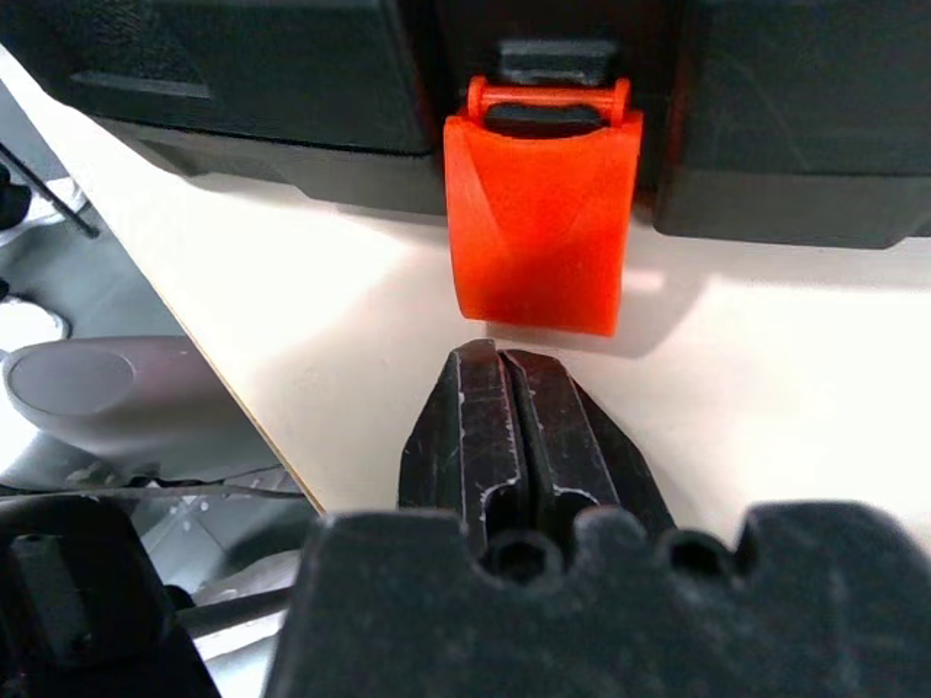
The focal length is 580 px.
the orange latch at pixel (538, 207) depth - 8cm
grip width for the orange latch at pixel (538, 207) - 3cm
